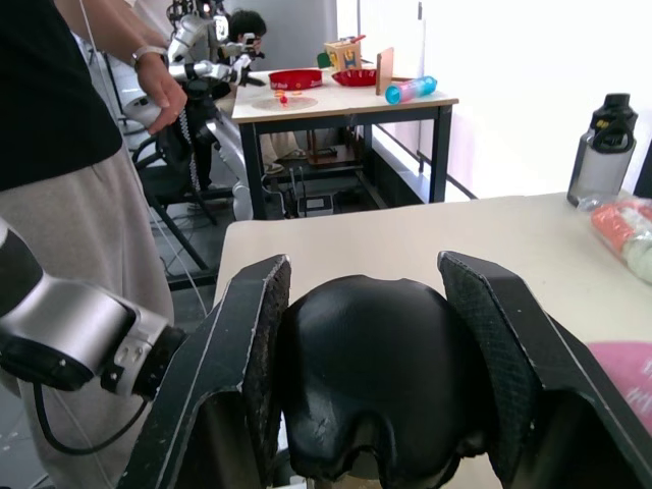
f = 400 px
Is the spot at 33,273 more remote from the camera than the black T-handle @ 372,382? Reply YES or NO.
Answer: YES
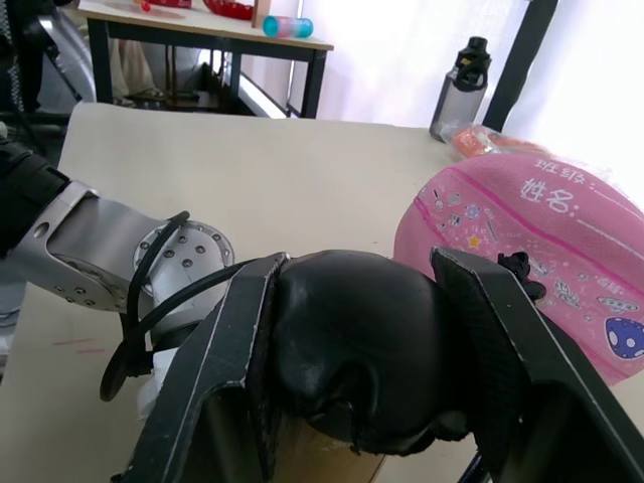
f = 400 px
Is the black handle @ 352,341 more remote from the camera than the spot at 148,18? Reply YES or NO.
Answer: NO
